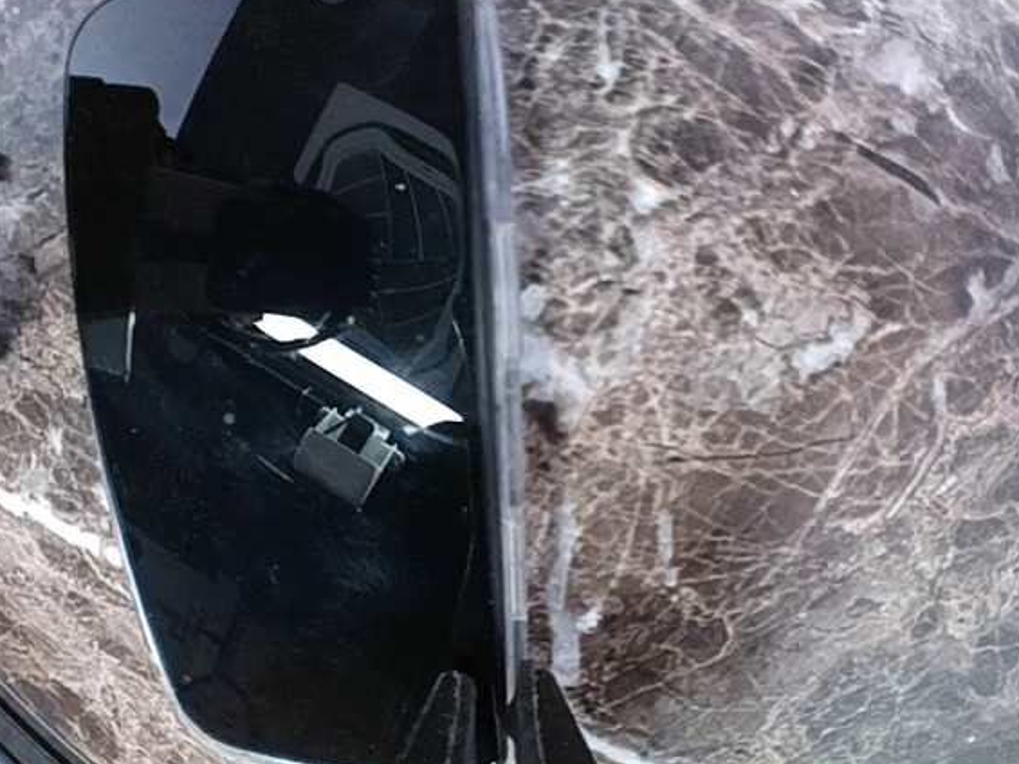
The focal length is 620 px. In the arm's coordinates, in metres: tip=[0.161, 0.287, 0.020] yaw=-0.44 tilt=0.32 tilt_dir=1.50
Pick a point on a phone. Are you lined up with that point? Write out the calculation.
Phone: pixel (287, 152)
Where the gripper would land: (498, 685)
Offset right in the image ~ -0.031 m
Offset up in the image ~ 0.086 m
Image right, in the arm's axes = (cos(yaw), sin(yaw)) = (cos(-0.44), sin(-0.44)) = (0.905, -0.426)
Image up, in the arm's axes = (-sin(yaw), cos(yaw)) = (0.426, 0.905)
Move = offset right * image right + offset up * image up = -0.031 * (0.905, -0.426) + 0.086 * (0.426, 0.905) = (0.009, 0.091) m
Goal = tip + move = (0.161, 0.287) + (0.009, 0.091) = (0.170, 0.378) m
Distance to move = sqrt(0.009**2 + 0.091**2) = 0.091 m
Lined up (within 0.02 m)? 0.091 >= 0.02, so no
